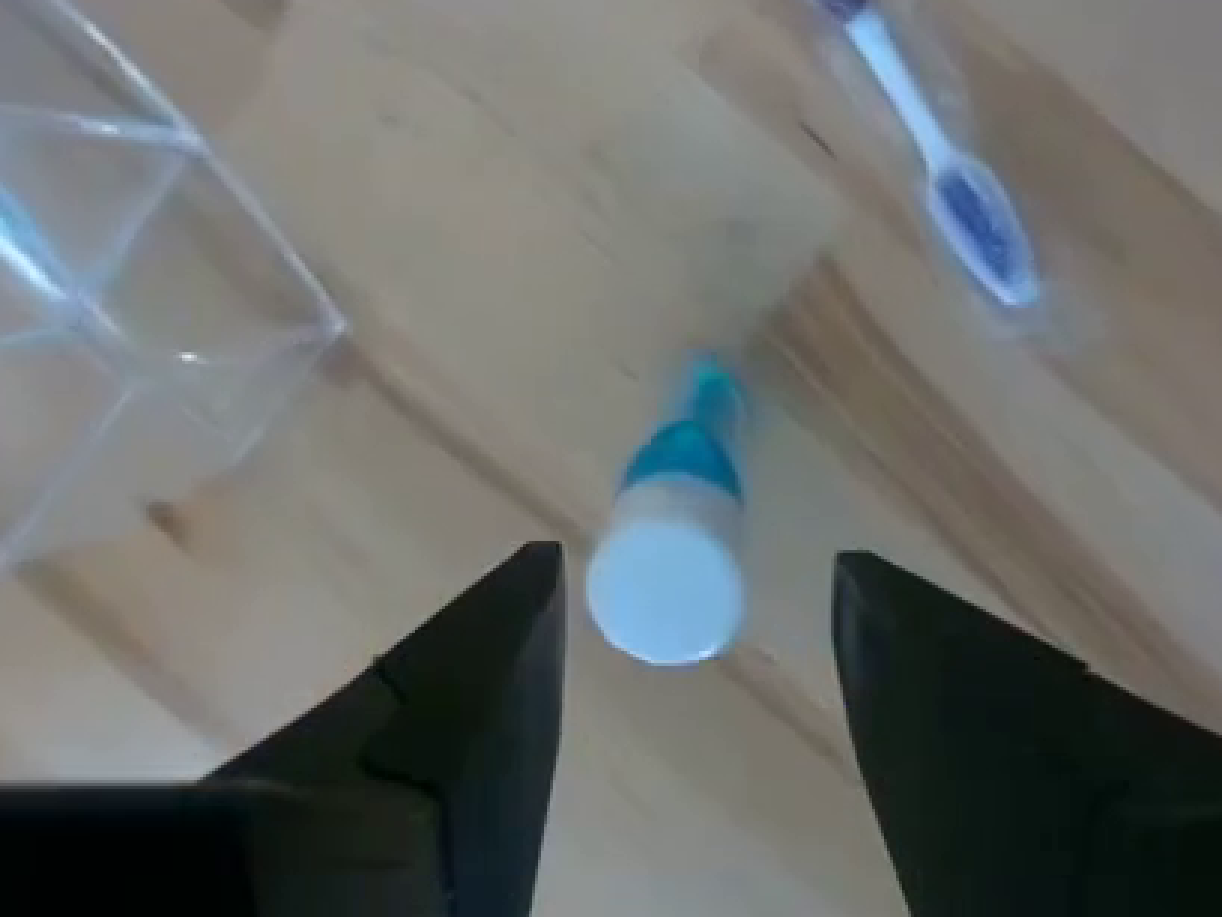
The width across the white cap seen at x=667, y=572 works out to 0.8 inches.
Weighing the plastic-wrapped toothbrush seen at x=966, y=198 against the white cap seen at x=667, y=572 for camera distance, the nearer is the white cap.
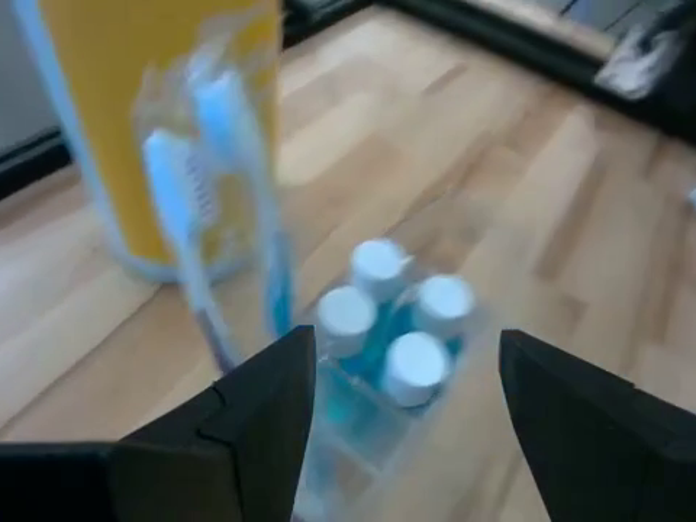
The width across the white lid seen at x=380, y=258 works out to 0.9 inches.
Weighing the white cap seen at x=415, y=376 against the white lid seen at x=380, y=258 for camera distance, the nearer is the white cap.
